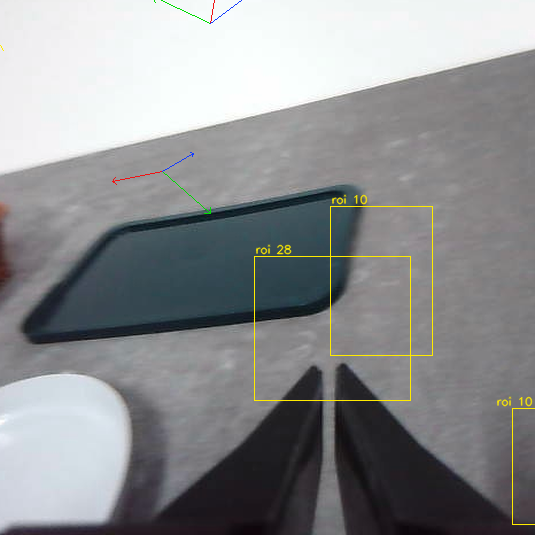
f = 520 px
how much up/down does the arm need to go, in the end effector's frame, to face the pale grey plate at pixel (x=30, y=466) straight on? Move 14.1 centimeters down.
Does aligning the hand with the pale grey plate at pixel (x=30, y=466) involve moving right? No
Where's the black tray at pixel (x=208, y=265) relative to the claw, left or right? Left, that's it.
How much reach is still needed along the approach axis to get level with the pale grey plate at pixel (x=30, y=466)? Estimated 12.4 centimeters.
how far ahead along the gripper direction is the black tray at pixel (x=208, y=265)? The black tray at pixel (x=208, y=265): 28.4 centimeters.
